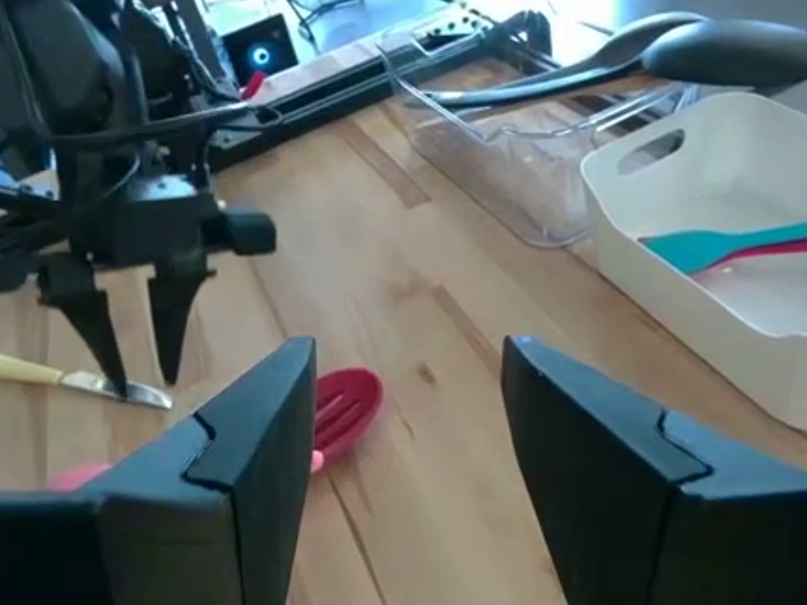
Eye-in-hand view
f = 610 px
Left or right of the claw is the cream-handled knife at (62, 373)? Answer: left
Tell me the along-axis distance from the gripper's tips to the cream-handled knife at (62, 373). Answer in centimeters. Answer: approx. 32.1 cm
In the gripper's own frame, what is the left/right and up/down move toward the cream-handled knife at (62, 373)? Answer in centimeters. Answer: 24.7 cm to the left and 19.4 cm down
